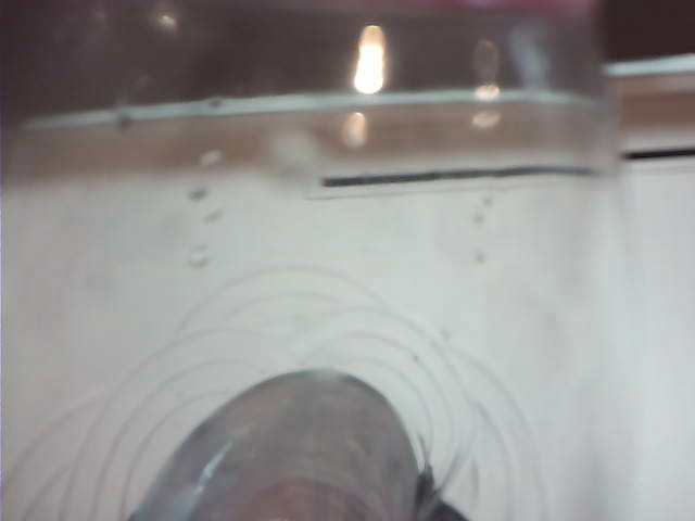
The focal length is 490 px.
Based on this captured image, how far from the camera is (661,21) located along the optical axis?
426 millimetres
